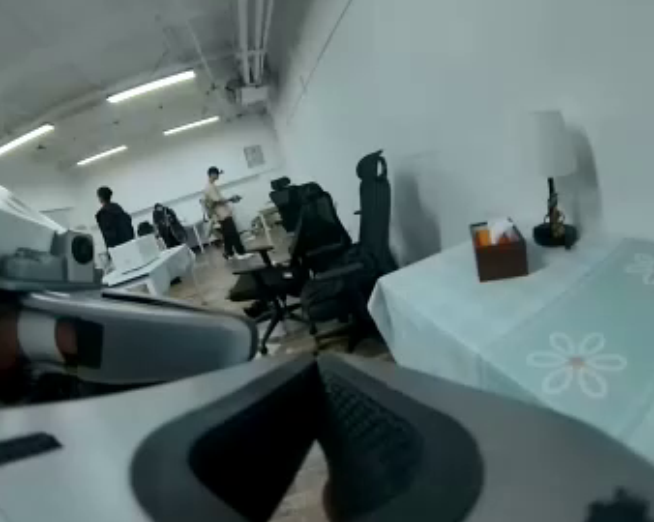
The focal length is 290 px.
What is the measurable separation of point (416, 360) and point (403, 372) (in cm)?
79.0

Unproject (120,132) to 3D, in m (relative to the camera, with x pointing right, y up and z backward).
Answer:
(-3.878, 2.265, -4.393)

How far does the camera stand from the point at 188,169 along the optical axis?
476.5cm

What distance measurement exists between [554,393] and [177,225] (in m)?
5.58

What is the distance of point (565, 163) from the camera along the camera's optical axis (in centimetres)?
61.9

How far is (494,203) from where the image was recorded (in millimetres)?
1096

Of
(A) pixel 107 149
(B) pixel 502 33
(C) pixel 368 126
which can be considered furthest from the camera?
(A) pixel 107 149

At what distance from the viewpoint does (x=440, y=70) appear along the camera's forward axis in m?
1.05

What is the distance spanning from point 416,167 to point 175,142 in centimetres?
481.7

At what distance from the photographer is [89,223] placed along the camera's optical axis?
471.3 cm

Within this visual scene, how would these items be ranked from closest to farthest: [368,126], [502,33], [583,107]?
[583,107], [502,33], [368,126]

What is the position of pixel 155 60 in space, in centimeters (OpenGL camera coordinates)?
(-238.9, 267.0, -305.4)

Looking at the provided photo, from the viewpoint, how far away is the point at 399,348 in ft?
3.06

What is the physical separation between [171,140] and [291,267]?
14.188 ft

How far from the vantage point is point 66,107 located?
3.02 m

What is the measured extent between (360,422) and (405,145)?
1.69m

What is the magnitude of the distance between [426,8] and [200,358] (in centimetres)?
145.4

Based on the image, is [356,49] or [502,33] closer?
[502,33]

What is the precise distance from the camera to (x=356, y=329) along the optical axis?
2.12 m

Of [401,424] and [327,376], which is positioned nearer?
[401,424]

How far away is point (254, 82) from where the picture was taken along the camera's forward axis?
12.211 ft

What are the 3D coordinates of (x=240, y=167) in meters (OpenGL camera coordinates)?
(-1.534, 1.632, -4.848)
